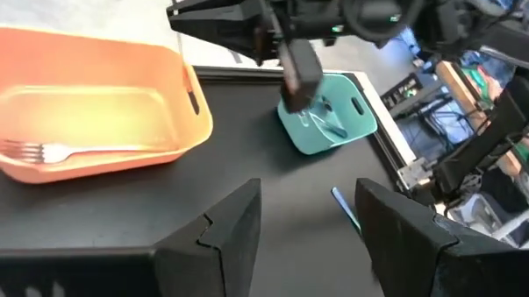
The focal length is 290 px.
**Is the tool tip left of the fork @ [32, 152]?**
no

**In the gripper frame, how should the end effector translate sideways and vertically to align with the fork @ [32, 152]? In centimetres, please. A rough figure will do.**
left: 27 cm, then down: 5 cm

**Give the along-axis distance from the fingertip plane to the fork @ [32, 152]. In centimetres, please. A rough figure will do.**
17 cm

